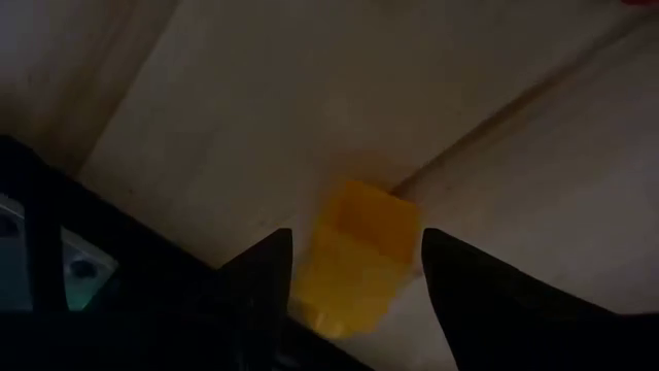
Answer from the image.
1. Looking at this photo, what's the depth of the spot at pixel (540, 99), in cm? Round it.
10 centimetres
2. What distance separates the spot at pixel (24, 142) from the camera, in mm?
129 millimetres
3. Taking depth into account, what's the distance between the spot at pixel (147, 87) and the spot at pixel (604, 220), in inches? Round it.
7 inches
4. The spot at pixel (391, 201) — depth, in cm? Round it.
12 centimetres
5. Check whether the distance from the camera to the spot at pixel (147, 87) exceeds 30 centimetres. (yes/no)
no
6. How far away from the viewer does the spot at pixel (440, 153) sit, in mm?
118 millimetres
